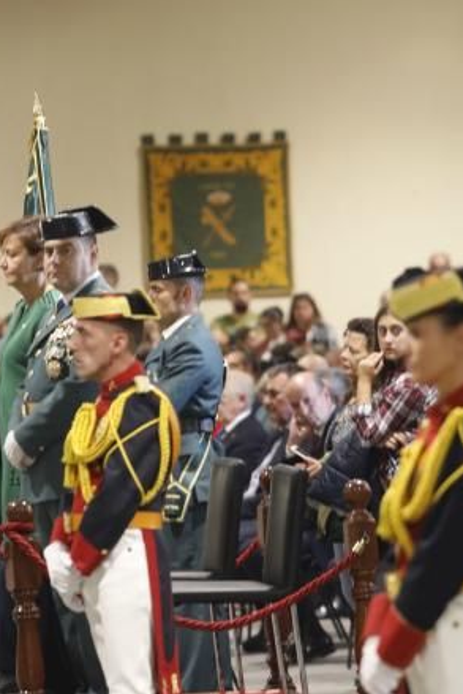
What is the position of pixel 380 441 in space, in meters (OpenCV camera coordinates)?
(0.45, 0.28, 9.36)

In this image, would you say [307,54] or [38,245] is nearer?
[38,245]

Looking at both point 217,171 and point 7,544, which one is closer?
point 7,544

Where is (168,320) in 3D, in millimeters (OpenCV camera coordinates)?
(-219, -93, 10817)

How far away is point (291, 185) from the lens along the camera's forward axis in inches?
989

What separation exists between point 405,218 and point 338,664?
42.2 feet

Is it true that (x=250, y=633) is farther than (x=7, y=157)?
No

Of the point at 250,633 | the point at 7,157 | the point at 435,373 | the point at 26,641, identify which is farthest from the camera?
the point at 7,157

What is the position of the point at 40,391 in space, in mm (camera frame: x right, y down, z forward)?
(-551, 128, 9009)

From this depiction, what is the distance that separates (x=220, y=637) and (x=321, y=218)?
14467 mm

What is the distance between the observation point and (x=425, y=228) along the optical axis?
2572 centimetres

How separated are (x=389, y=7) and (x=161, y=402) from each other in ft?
60.6

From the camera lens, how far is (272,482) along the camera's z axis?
9.79 metres

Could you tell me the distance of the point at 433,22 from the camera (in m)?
25.5

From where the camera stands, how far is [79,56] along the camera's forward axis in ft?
78.9

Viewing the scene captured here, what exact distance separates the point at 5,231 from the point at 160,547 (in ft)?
8.49

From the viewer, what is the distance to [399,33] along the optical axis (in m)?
25.4

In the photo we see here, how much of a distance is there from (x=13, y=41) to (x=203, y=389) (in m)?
13.6

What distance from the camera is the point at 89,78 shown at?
949 inches

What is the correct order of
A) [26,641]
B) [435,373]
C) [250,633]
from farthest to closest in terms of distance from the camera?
[250,633], [26,641], [435,373]

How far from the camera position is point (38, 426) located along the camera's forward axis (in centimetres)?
877

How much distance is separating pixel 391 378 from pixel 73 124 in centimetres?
1486

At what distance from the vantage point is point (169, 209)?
2452cm
